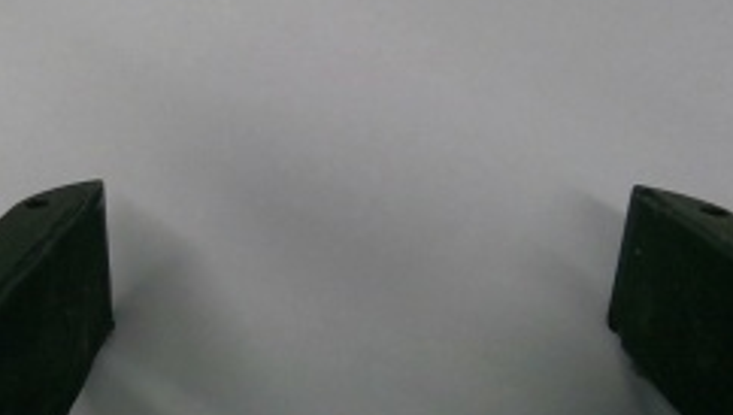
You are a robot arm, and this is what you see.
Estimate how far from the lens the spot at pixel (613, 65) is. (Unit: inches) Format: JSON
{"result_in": 5.1}
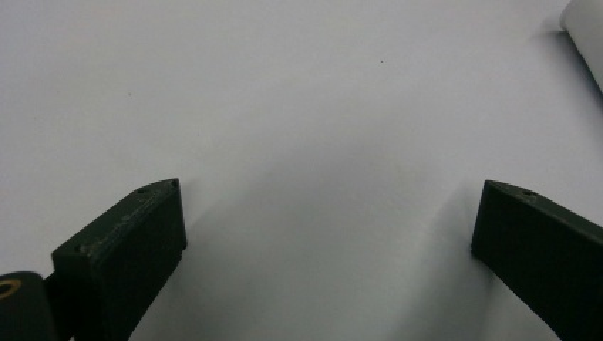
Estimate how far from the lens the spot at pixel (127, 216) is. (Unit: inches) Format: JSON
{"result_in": 2.5}
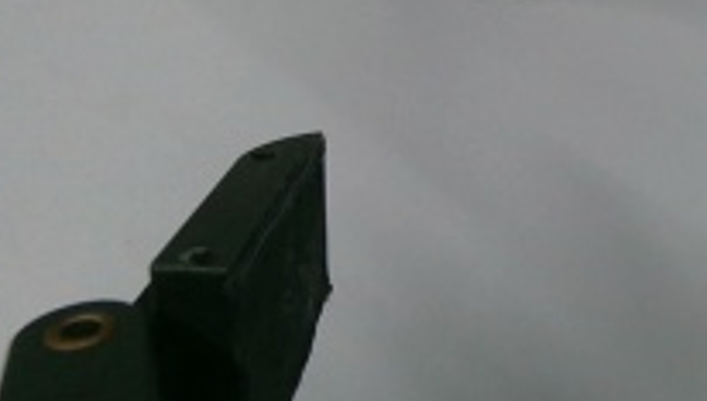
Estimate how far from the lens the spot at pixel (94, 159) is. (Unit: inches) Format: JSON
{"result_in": 7.9}
